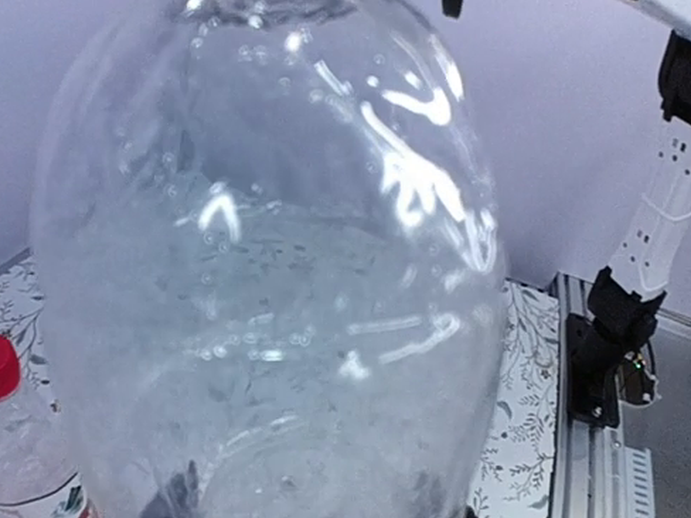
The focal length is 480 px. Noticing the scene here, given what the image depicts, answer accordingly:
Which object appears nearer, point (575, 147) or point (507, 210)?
point (575, 147)

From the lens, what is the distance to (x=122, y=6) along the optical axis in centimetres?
61.9

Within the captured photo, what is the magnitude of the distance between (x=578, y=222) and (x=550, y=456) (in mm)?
399

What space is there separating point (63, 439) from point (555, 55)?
0.700 meters

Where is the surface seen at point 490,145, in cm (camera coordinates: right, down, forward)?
(22.0, -17.0, 69.2)

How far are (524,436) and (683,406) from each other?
0.907 feet

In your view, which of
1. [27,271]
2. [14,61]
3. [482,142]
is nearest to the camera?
[14,61]

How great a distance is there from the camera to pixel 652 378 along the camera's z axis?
56.2 centimetres

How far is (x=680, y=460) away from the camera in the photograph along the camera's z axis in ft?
1.488

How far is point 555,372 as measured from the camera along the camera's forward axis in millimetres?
559

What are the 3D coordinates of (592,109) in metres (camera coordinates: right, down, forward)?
(0.360, -0.212, 0.615)

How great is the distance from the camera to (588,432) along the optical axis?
0.482m

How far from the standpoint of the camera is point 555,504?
0.401 meters

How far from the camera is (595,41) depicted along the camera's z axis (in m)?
0.562

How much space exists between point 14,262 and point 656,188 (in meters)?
0.775

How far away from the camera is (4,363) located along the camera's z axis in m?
0.181

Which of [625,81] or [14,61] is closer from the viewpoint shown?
[14,61]

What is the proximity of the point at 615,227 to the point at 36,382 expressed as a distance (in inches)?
32.19

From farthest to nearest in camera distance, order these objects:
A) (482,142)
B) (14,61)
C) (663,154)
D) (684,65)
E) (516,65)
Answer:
(482,142)
(516,65)
(14,61)
(663,154)
(684,65)

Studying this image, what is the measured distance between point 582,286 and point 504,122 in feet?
0.983

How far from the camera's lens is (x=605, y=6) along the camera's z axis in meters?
0.531

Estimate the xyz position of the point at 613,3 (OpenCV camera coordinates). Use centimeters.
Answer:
(37.0, -34.0, 52.4)

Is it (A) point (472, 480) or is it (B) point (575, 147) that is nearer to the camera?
(A) point (472, 480)
